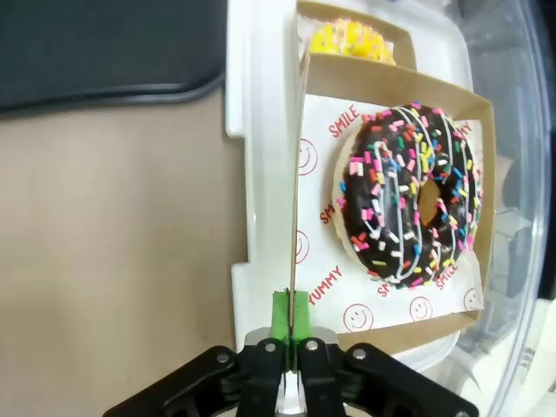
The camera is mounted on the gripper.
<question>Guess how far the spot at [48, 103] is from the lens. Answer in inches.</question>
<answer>7.3</answer>
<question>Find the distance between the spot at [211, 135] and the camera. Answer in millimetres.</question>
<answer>218</answer>
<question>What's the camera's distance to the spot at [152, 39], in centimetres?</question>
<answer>20.0</answer>
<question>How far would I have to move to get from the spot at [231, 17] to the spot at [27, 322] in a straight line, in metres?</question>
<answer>0.298</answer>
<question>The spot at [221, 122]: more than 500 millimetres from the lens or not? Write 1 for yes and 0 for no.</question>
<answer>0</answer>
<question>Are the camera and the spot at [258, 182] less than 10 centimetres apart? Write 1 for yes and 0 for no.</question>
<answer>0</answer>
